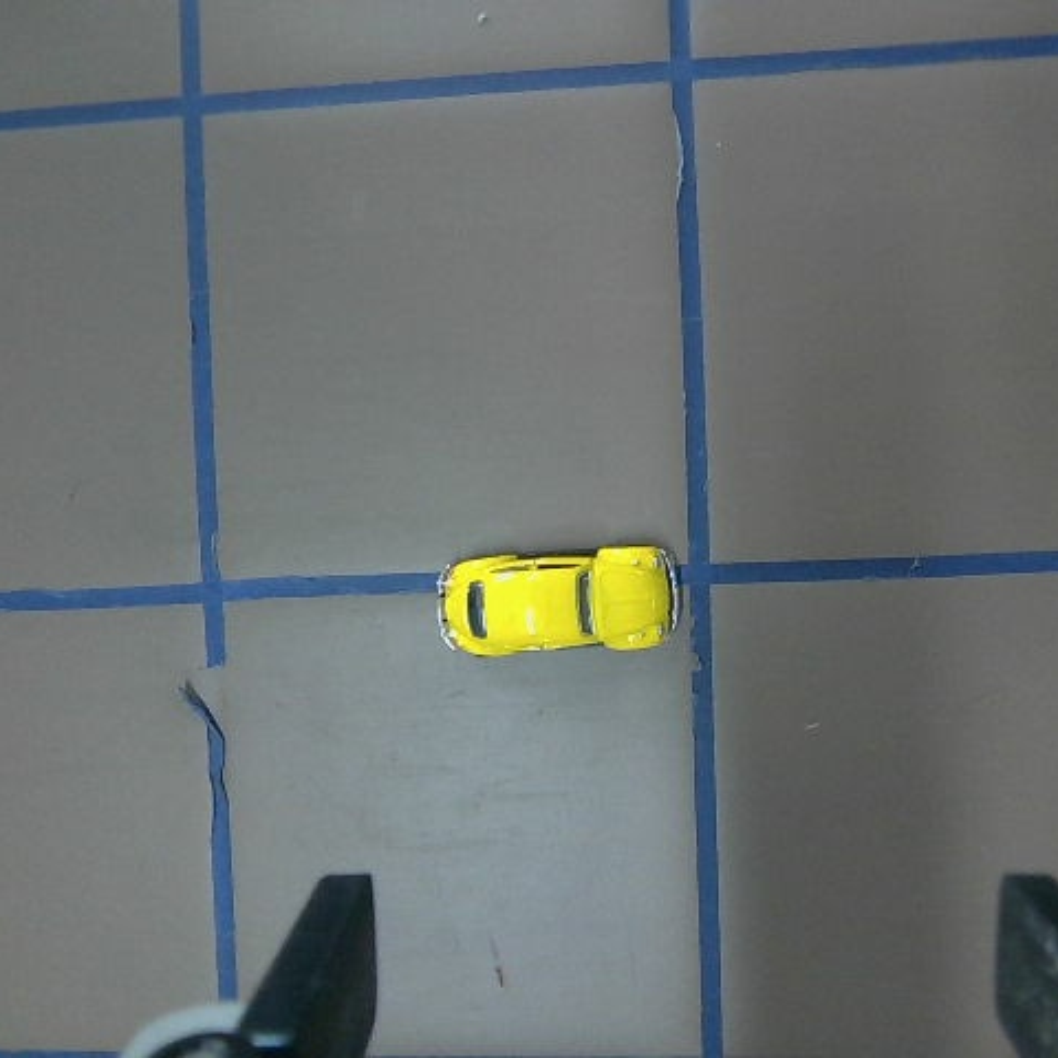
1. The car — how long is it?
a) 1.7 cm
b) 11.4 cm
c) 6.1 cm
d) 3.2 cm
b) 11.4 cm
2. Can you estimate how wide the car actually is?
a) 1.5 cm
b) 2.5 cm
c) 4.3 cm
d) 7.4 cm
c) 4.3 cm
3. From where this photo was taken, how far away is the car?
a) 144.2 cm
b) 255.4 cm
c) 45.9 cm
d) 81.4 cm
c) 45.9 cm
